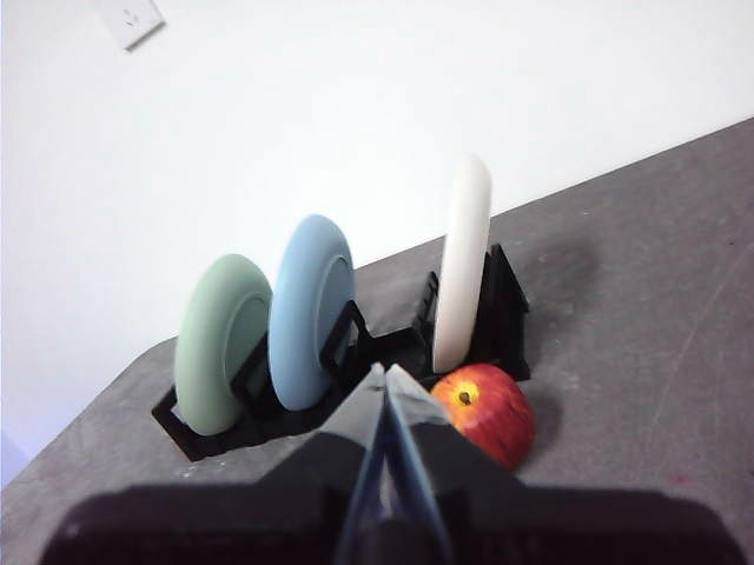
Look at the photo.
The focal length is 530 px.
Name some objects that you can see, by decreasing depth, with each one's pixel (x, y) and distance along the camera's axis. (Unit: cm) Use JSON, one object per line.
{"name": "black dish rack", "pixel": [349, 351], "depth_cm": 59.8}
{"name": "green plate", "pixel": [226, 316], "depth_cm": 51.3}
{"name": "blue plate", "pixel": [315, 281], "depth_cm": 46.3}
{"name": "white plate", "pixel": [465, 244], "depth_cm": 39.3}
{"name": "red apple", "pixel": [482, 401], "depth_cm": 35.7}

